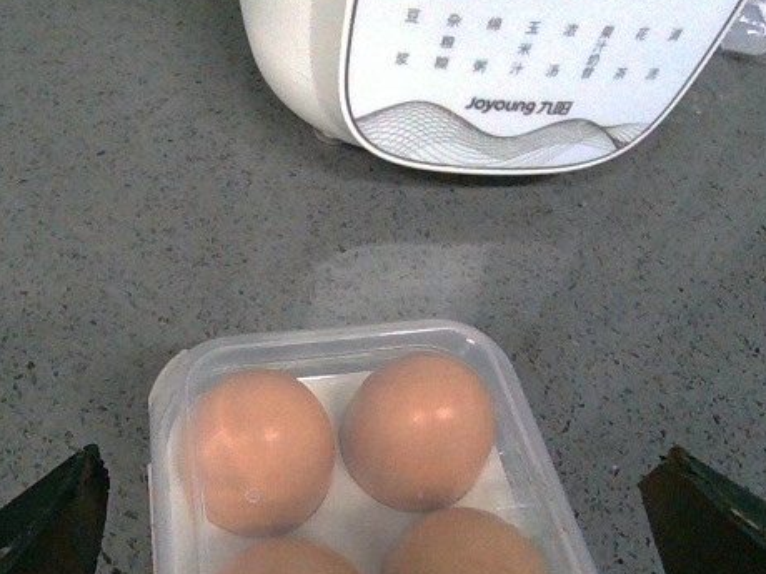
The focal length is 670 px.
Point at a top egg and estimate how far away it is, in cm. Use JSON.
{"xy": [420, 418], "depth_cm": 17.0}
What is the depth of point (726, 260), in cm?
31.4
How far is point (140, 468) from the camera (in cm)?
21.2
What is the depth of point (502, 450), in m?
0.174
